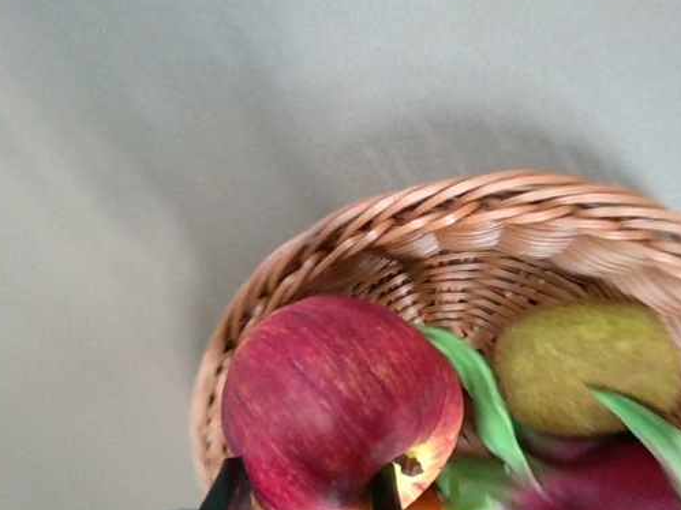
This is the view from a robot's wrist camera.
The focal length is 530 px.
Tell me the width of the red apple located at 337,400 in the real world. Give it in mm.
64
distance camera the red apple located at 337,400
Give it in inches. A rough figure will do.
5
